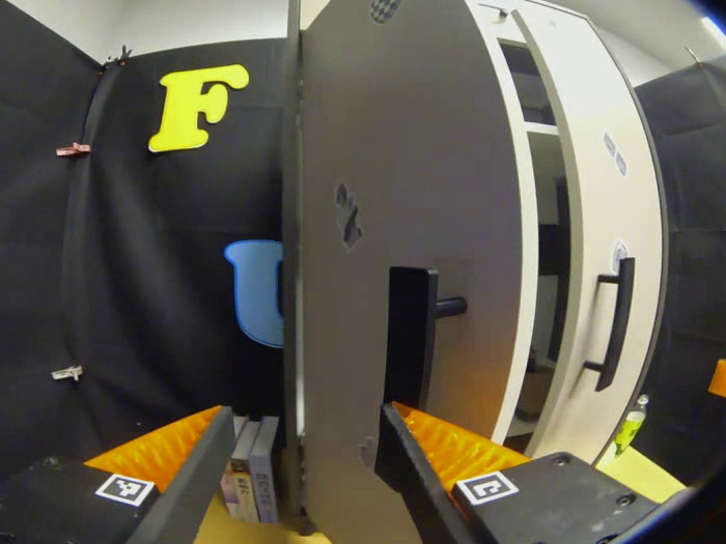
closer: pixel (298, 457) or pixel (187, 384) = pixel (298, 457)
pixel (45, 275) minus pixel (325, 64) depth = 26 cm
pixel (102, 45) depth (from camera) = 61 cm
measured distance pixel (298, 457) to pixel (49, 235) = 84 cm
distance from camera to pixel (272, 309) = 87 cm
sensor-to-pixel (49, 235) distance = 56 cm
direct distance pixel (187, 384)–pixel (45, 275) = 54 cm
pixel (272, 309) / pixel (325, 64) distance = 72 cm
